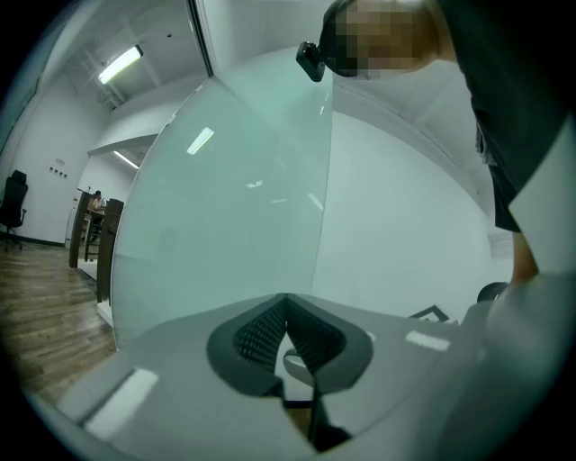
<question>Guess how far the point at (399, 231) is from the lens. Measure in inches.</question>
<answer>Close to 26.0 inches.</answer>
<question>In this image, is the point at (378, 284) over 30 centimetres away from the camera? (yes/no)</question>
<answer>Yes</answer>
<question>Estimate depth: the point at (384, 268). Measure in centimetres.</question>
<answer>Roughly 63.0 centimetres.</answer>
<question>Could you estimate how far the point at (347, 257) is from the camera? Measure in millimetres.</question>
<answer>I'd estimate 642 millimetres.</answer>
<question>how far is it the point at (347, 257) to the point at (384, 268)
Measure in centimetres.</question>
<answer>They're about 23.4 centimetres apart.</answer>
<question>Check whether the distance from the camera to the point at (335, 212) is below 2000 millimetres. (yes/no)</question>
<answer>Yes</answer>
